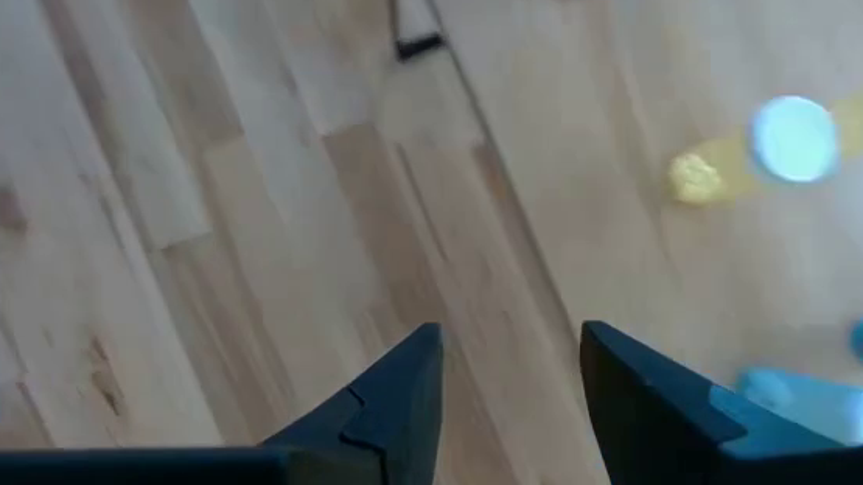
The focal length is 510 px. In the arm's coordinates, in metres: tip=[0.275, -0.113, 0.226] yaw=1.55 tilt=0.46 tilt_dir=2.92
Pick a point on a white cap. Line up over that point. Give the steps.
White cap: pixel (795, 146)
Going straight down, the gripper lands at: (453, 315)
Offset right in the picture ≈ 0.091 m
Offset up in the picture ≈ 0.056 m
Picture right, in the arm's axes = (cos(yaw), sin(yaw)) = (cos(1.55), sin(1.55)) = (0.021, 1.000)
Picture up, in the arm's axes = (-sin(yaw), cos(yaw)) = (-1.000, 0.021)
Move = offset right · picture right + offset up · picture up = 0.091 · (0.021, 1.000) + 0.056 · (-1.000, 0.021) = (-0.054, 0.092) m
Goal = tip + move = (0.275, -0.113) + (-0.054, 0.092) = (0.221, -0.021) m
Length of the move = √((-0.054)² + 0.092²) = 0.107 m
Lined up before the move (within 0.02 m)? 0.107 ≥ 0.02, so no
